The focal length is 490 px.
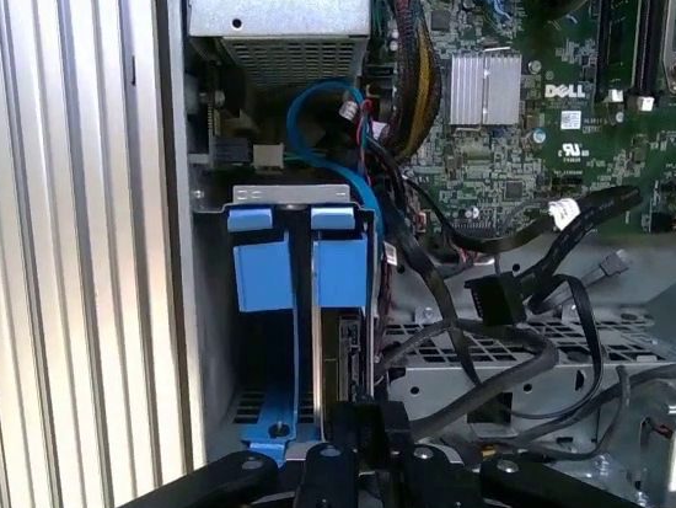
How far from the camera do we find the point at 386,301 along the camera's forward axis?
27.4 centimetres

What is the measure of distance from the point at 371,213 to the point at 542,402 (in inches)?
5.98

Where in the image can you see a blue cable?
[327,107]

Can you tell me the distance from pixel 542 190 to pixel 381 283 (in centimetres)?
14.2

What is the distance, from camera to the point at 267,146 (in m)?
0.233

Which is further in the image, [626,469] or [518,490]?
[626,469]

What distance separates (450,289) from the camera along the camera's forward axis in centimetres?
32.5

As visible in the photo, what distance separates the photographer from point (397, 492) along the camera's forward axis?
0.364 feet

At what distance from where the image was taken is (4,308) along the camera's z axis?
339mm

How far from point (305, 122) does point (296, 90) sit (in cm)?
1.7

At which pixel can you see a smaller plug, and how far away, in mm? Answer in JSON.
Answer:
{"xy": [607, 266], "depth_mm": 334}

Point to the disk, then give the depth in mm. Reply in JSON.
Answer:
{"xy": [339, 352], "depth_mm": 198}

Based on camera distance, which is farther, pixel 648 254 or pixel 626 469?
pixel 648 254

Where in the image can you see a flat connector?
(498, 295)

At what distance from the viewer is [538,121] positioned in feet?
1.040

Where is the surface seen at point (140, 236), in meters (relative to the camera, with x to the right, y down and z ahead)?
(-0.140, -0.012, 0.340)

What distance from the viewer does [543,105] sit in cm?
31.6

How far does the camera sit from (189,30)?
16.6 cm

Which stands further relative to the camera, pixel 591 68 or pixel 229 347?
pixel 591 68

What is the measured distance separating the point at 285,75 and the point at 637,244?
0.270m

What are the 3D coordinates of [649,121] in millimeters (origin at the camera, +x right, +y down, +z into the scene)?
(202, -86, 320)
